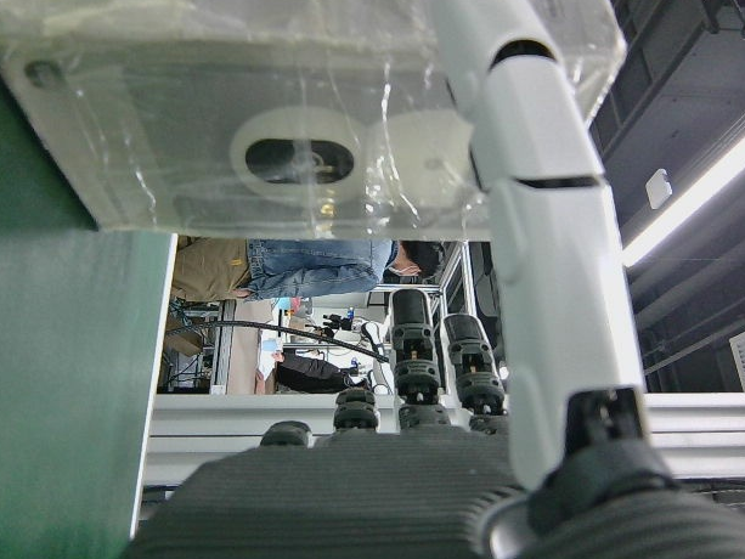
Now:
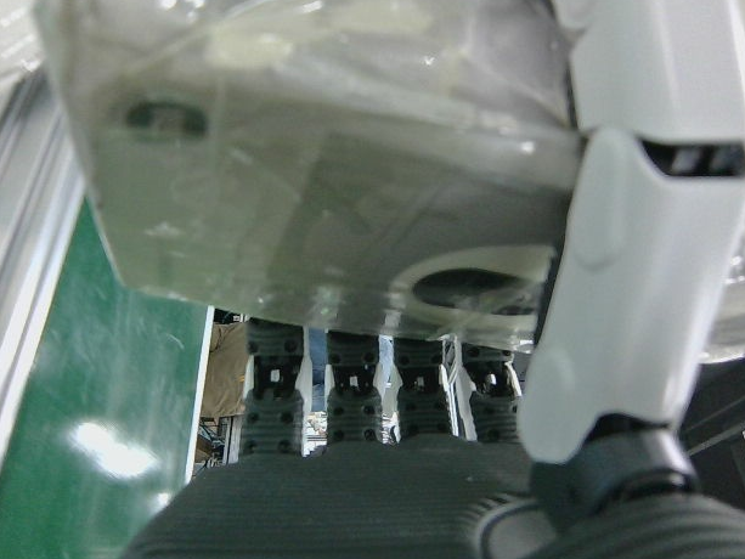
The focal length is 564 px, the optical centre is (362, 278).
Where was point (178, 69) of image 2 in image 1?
moved
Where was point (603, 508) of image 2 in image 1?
on the gripper
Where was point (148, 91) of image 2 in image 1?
moved
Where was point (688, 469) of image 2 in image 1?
on the gripper
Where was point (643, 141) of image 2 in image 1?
moved
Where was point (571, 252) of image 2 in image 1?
moved
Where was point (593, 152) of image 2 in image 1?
moved
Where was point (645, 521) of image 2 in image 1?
on the gripper
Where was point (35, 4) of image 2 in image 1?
out of view
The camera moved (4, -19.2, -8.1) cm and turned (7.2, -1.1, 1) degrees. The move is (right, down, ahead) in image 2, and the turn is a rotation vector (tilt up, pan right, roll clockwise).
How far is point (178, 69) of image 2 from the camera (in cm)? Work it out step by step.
Match in image 1: it moved, so can't triangulate
Estimated depth ≈ 7.7 cm
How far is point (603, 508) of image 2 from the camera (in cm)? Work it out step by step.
Match in image 1: it moves with the camera, so can't triangulate
Estimated depth ≈ 7.0 cm
